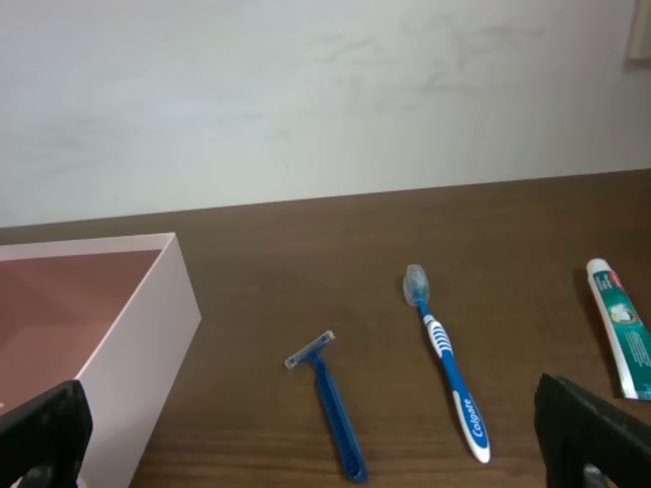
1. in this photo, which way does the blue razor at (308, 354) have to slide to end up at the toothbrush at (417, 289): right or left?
Right
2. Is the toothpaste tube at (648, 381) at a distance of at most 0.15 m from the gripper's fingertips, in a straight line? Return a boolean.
False
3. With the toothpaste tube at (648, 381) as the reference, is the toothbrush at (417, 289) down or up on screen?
Up
